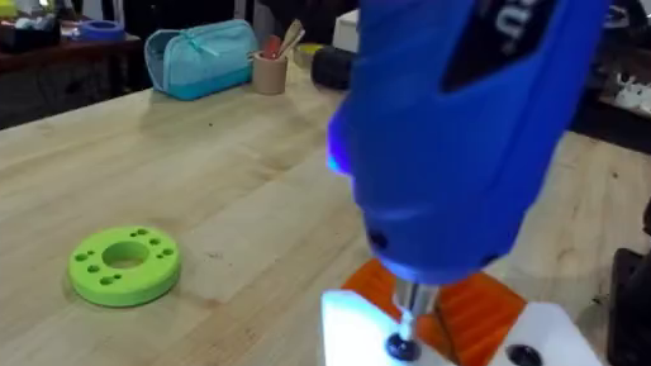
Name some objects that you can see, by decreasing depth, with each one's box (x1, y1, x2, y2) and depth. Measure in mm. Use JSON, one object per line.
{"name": "blue tape roll", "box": [79, 20, 125, 41], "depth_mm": 1248}
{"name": "brown pencil cup", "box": [252, 52, 288, 95], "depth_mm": 782}
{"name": "teal zipper pouch", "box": [144, 19, 258, 100], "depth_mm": 713}
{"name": "green plastic disc", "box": [68, 225, 181, 308], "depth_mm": 401}

